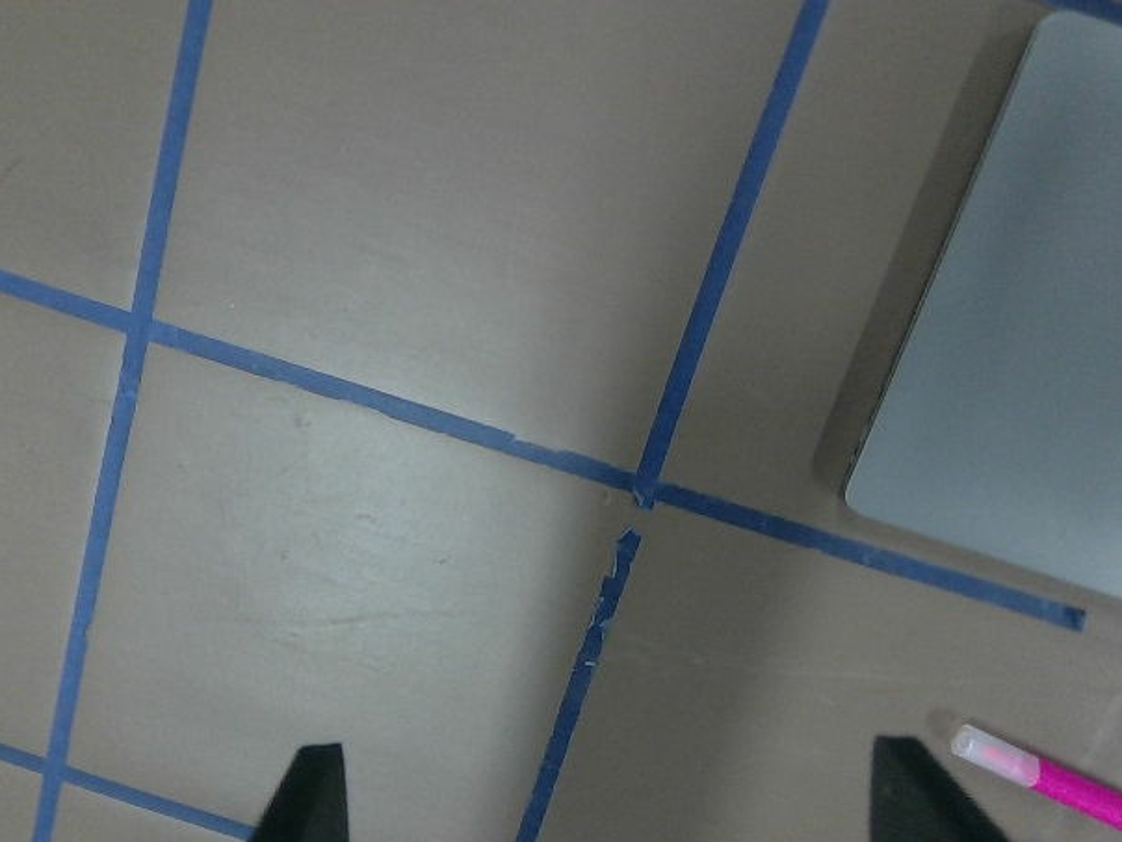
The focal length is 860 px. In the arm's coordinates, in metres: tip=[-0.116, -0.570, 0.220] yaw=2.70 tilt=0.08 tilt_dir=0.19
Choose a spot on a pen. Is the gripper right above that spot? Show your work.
Pen: pixel (1052, 781)
Where the gripper would land: (601, 491)
Offset right in the picture ≈ 0.205 m
Offset up in the picture ≈ -0.136 m
Picture right, in the arm's axes = (cos(yaw), sin(yaw)) = (cos(2.70), sin(2.70)) = (-0.904, 0.427)
Picture up, in the arm's axes = (-sin(yaw), cos(yaw)) = (-0.427, -0.904)
Move = offset right × picture right + offset up × picture up = 0.205 × (-0.904, 0.427) + (-0.136) × (-0.427, -0.904) = (-0.127, 0.210) m
Goal = tip + move = (-0.116, -0.570) + (-0.127, 0.210) = (-0.243, -0.360) m
Length of the move = √((-0.127)² + 0.210²) = 0.245 m
Lined up (within 0.02 m)? 0.245 ≥ 0.02, so no
